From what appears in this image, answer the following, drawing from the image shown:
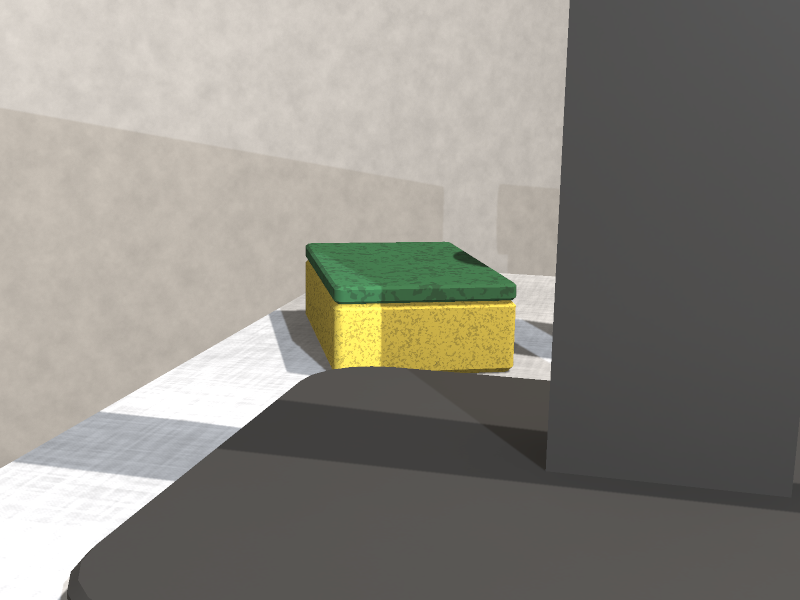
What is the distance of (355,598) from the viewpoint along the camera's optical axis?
18.0cm

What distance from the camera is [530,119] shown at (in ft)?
10.60

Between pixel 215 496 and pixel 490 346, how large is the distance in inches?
6.08

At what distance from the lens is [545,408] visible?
0.29 m

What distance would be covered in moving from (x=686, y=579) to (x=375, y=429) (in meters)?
0.10

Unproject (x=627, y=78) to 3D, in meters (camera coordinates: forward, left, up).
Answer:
(0.220, -0.049, 0.048)

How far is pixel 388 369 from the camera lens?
326mm

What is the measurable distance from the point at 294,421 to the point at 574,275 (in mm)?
89

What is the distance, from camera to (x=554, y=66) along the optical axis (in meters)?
3.24

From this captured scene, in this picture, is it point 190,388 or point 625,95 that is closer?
point 625,95

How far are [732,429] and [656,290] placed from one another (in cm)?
3.6

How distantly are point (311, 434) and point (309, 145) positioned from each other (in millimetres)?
2636

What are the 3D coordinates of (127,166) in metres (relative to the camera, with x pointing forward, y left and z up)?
(2.595, 0.694, 0.340)

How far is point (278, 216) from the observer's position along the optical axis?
2839mm

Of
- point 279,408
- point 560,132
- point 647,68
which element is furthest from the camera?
point 560,132

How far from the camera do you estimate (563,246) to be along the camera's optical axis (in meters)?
0.23

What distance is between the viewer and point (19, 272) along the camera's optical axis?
250.6cm

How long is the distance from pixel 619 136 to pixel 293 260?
8.824 ft

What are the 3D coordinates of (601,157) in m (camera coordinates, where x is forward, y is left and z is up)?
(0.225, -0.044, 0.031)

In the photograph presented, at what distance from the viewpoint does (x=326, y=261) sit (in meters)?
0.39

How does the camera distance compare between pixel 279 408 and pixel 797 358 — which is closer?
pixel 797 358

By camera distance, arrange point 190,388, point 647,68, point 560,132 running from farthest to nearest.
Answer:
point 560,132
point 190,388
point 647,68

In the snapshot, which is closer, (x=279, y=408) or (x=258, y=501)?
(x=258, y=501)
